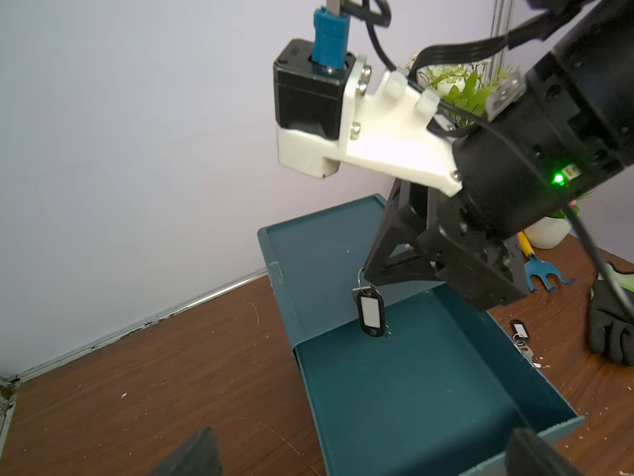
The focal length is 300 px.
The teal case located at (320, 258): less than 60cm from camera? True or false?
true
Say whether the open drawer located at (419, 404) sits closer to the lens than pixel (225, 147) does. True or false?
true
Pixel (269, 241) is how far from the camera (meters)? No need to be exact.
0.37
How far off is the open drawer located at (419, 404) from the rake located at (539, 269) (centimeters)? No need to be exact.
46
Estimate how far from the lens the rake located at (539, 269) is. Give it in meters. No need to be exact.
0.55
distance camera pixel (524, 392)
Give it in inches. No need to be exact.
9
